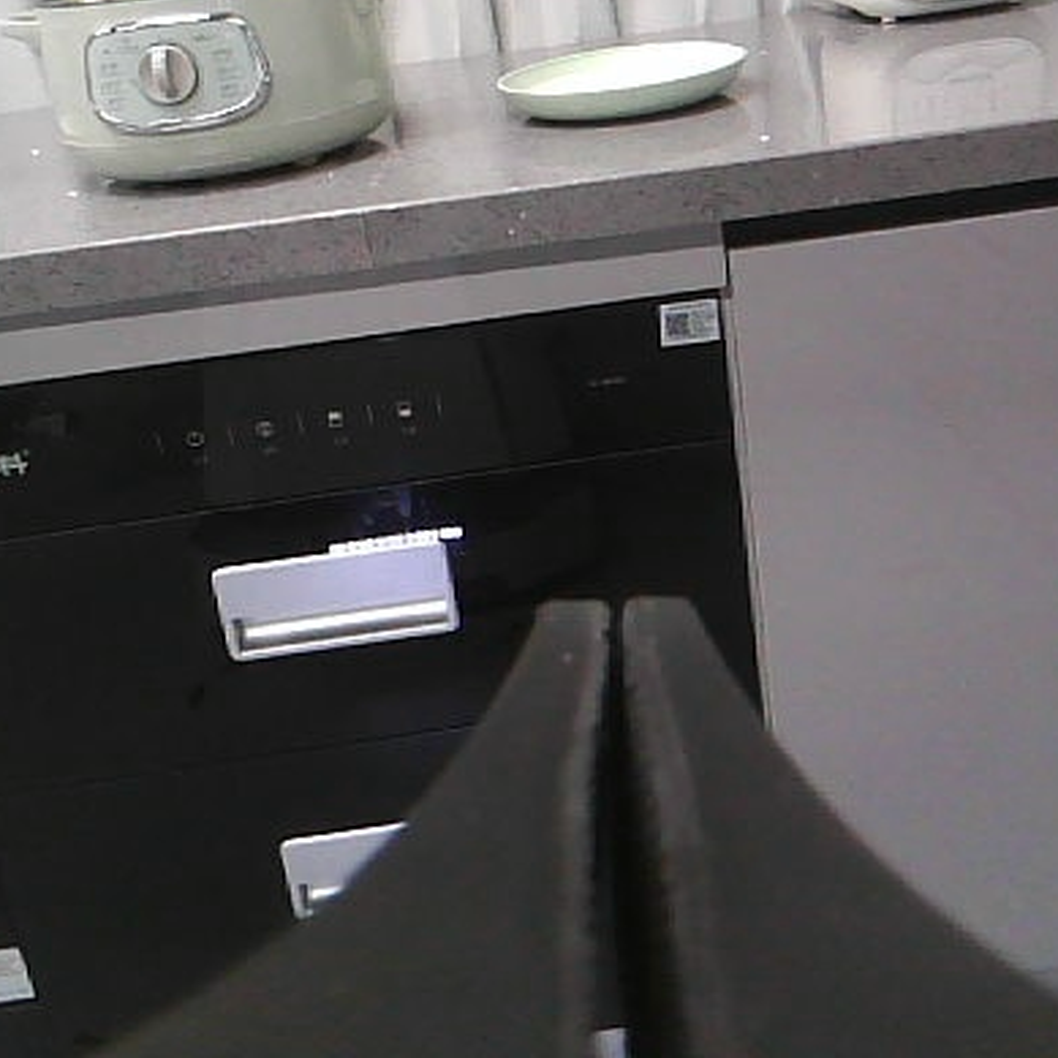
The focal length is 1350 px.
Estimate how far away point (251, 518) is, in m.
0.944
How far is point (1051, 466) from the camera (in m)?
0.955
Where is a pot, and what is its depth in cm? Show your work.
Position in the image: (251, 72)
Edges: (50, 96), (384, 49)
Span in pixels = sqrt((384 - 50)^2 + (96 - 49)^2) = 337 px
Physical span ≈ 23.7 cm
Distance = focal length * physical span / span in pixels = 1350 * 23.7 / 337 = 94.9 cm
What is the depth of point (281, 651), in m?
0.984
